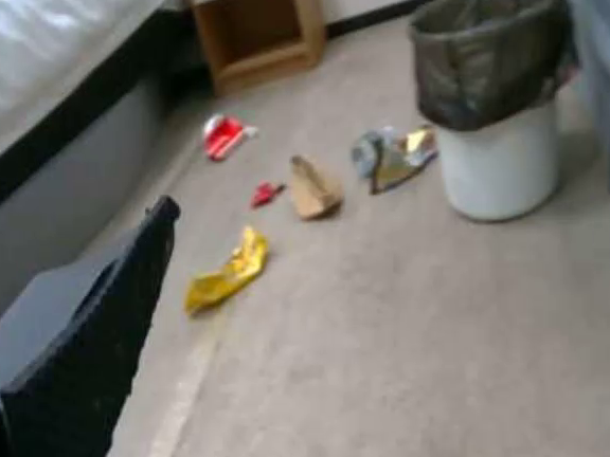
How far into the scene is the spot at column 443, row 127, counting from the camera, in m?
0.828 metres.

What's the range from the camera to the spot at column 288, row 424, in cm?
69.3 centimetres.

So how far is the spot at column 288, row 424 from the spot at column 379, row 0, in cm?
166.5 centimetres.

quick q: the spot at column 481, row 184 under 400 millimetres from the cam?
No.

